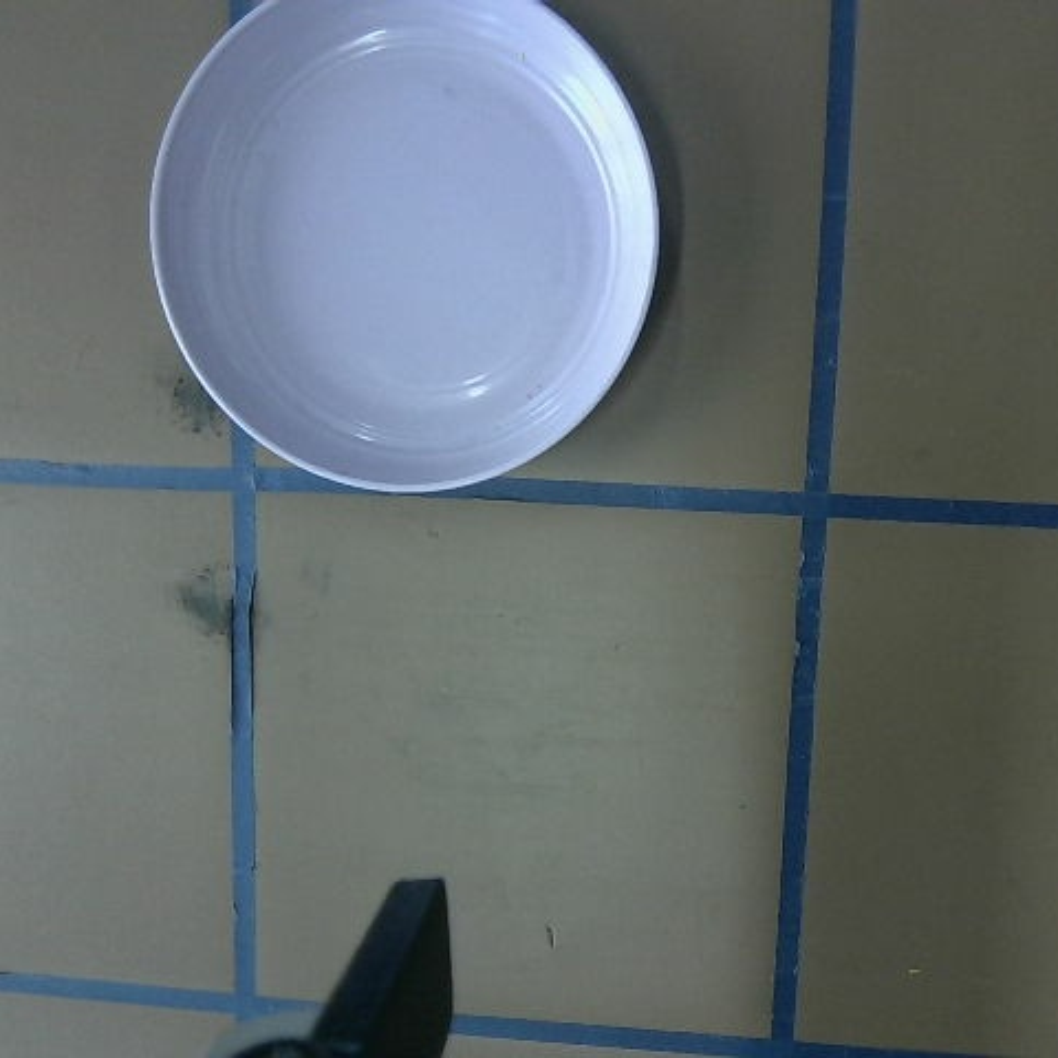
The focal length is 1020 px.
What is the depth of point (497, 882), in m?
0.443
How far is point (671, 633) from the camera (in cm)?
42.5
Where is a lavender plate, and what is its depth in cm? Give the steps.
Pixel: (404, 230)
Endpoints: (150, 246), (657, 246)
Span in the image = 657 - 150 = 507 px
True span ≈ 19.9 cm
Distance = focal length · true span / span in the image = 1020 · 19.9 / 507 = 40.0 cm
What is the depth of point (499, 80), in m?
0.402
